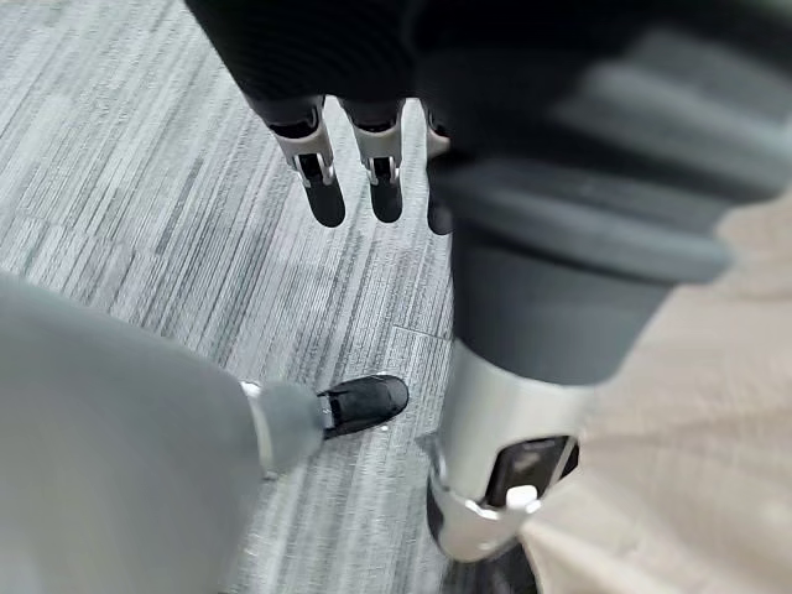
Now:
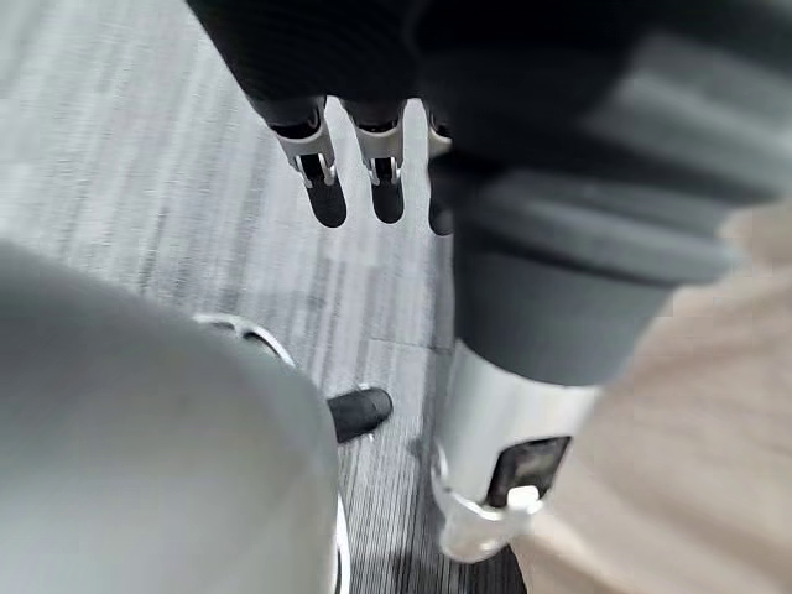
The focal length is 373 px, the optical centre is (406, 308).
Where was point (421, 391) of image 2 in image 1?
[439, 385]
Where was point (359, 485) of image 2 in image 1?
[368, 480]
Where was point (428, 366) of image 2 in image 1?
[446, 357]
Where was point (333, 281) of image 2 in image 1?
[357, 261]
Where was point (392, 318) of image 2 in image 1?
[415, 306]
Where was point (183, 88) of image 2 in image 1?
hidden
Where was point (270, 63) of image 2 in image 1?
on the gripper
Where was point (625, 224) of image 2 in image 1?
on the gripper
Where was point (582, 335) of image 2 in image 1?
on the gripper
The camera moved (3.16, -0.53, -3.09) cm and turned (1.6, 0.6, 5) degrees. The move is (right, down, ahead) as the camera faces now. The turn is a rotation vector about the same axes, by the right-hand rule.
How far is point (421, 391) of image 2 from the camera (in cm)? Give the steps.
In image 1: (439, 385)
Lens distortion: small
Without the rotation = (439, 385) rotated by (-1.6, -0.6, -5) degrees = (442, 393)
Shift in x = 442 - 421 = 21 px
Pixels from centre = 442 - 406 = 36 px
Depth = (focal length · move right - pixels from centre · move ahead) / shift = (373 · 3.16 - 36 · (-3.09)) / 21 = (1178.68 - (-111.24)) / 21 = 1289.92 / 21 = 61.4 cm
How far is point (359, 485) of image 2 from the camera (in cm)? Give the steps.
In image 1: (368, 480)
Lens distortion: small
Without the rotation = (368, 480) rotated by (-1.6, -0.6, -5) degrees = (379, 496)
Shift in x = 379 - 359 = 20 px
Pixels from centre = 379 - 406 = -27 px
Depth = (focal length · move right - pixels from centre · move ahead) / shift = (373 · 3.16 - (-27) · (-3.09)) / 20 = (1178.68 - 83.43) / 20 = 1095.25 / 20 = 54.8 cm
